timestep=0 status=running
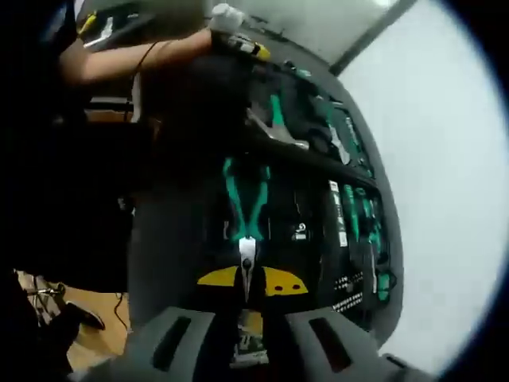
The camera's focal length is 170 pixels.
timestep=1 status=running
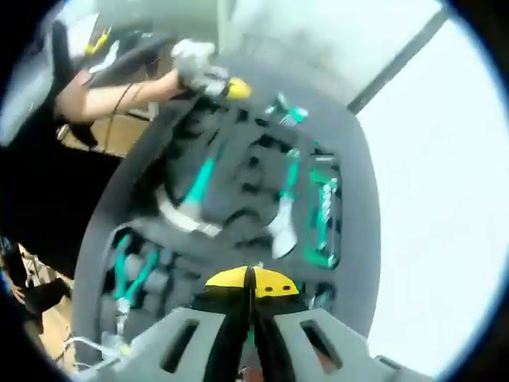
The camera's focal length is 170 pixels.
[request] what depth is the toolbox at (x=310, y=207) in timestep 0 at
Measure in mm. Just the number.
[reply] 208
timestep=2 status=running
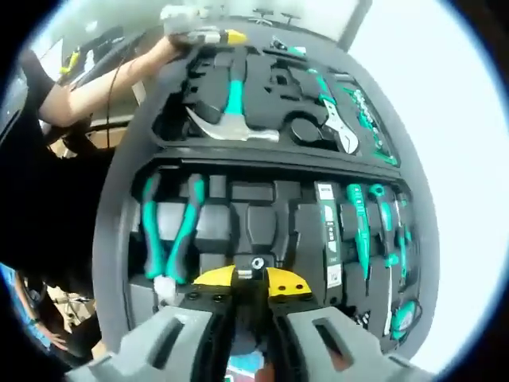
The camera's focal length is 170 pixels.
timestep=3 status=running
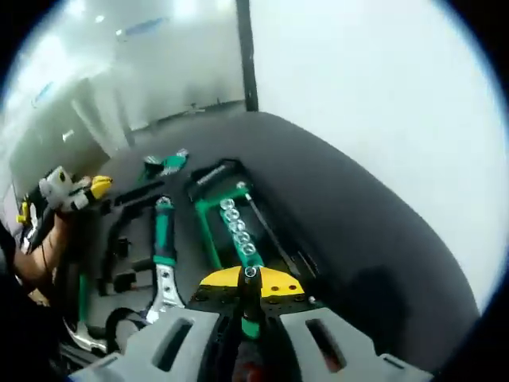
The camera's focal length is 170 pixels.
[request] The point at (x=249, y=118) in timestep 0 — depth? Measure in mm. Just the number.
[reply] 217
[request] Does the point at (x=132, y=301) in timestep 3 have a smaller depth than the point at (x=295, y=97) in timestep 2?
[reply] yes
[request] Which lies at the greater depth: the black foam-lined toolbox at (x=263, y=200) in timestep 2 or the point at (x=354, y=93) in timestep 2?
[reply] point at (x=354, y=93) in timestep 2
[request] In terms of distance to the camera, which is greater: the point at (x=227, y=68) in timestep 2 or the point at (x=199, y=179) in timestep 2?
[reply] point at (x=227, y=68) in timestep 2
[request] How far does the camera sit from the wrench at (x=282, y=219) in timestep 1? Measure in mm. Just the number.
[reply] 262
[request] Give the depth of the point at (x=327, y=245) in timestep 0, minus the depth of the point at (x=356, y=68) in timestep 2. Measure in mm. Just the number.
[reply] -220
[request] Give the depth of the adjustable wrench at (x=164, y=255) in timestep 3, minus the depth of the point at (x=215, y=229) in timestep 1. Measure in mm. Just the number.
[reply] -76
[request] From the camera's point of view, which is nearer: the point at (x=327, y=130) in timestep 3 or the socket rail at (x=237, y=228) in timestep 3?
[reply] socket rail at (x=237, y=228) in timestep 3
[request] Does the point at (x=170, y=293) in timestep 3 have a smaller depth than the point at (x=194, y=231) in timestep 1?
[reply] yes
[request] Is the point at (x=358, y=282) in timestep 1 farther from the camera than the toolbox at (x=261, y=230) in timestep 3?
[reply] yes
